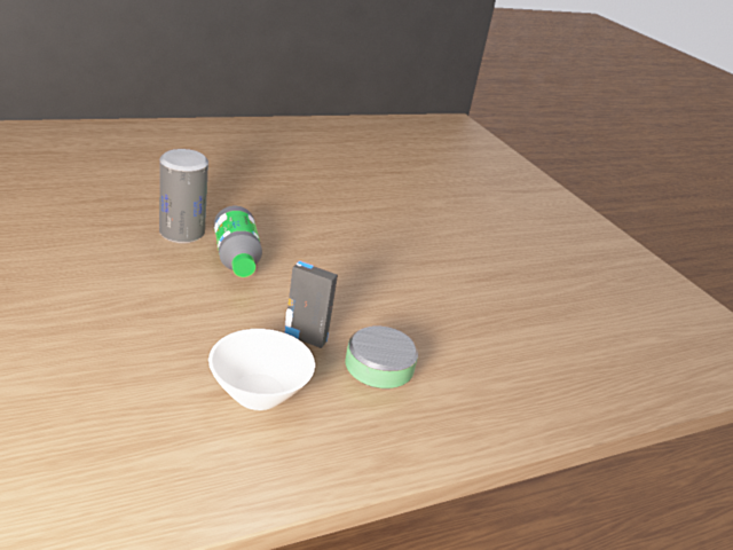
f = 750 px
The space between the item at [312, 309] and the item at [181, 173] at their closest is 234 mm.
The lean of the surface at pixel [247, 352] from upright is 33°.
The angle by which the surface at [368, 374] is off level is 90°.
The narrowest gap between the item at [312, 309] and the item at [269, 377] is 55 mm.
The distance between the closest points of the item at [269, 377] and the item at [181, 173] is 273 mm.
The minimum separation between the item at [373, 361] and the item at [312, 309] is 33 mm.
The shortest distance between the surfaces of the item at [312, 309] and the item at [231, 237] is 103 mm.
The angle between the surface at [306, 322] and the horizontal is 90°.
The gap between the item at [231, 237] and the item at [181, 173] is 15 mm.
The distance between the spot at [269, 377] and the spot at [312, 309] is 99 mm.
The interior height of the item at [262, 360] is 42 mm.
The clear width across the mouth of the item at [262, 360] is 109 mm.
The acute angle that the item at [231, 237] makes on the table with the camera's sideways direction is 75°.
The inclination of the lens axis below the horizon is 32°.
